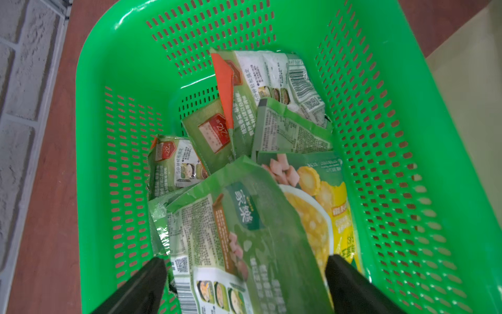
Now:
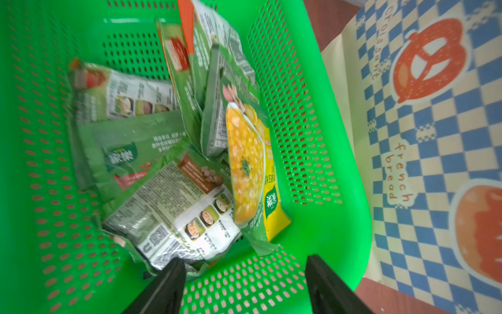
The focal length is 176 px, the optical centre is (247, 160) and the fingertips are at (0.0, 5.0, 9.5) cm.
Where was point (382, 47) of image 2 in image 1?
out of view
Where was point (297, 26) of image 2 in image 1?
[383, 41]
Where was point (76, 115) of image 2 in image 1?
[155, 186]
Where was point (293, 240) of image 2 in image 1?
out of view
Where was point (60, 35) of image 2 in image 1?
[146, 117]
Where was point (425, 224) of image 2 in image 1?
out of view
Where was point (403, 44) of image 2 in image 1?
out of view
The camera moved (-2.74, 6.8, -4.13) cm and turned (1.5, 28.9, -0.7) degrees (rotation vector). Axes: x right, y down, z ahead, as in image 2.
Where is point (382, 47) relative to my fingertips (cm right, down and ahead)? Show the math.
Match in image 1: out of view, so can't triangulate
Depth by eye ≈ 16.5 cm
Right of the camera ≈ 12.7 cm
Down from the camera ≈ -10.0 cm
From the fingertips = (right, down, depth) - fingertips = (12.7, -10.0, 16.5) - (0.0, 5.0, 9.5) = (12.7, -15.0, 7.0) cm
Would closing now pinch that exact spot? no
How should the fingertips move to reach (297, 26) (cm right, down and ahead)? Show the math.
Match in image 1: (383, 41)
Lens distortion: small
Corrected for the turn = (383, 41) rotated by (-1.5, -28.9, 0.7) degrees = (274, 71)
Shift in y = 71 - 26 = 45 px
Pixels from centre = 71 - 160 = -89 px
Depth = (focal length × move down - pixels from centre × move ahead) / shift = (176 × 6.8 - (-89) × (-4.13)) / 45 = (1196.8 - 367.57) / 45 = 829.23 / 45 = 18.4 cm
Right of the camera ≈ 5.3 cm
Down from the camera ≈ -13.2 cm
From the fingertips = (right, down, depth) - fingertips = (5.3, -13.2, 18.4) - (0.0, 5.0, 9.5) = (5.3, -18.2, 8.9) cm
Would closing now pinch that exact spot? no
